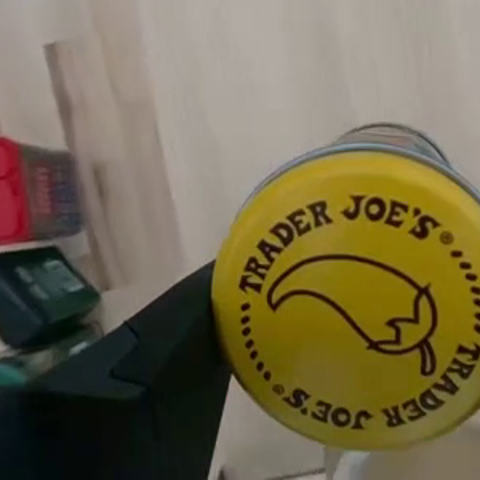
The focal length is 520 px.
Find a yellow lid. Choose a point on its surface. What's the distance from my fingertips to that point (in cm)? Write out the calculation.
Where the fingertips would meet: at (358, 285), depth ≈ 10.9 cm
Yellow lid: at (367, 304), depth ≈ 7.8 cm
Forward = object depth - fingertip depth = 7.8 - 10.9 = -3.1 cm
Right of the fingertips ≈ -0.2 cm
Down from the fingertips ≈ -0.2 cm
Straight-line distance = √(forward² + right² + down²) = √((-3.1)² + (-0.2)² + (-0.2)²) = 3.1 cm
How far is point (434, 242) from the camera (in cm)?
7.5
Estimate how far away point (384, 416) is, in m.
0.081
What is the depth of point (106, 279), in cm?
39.6
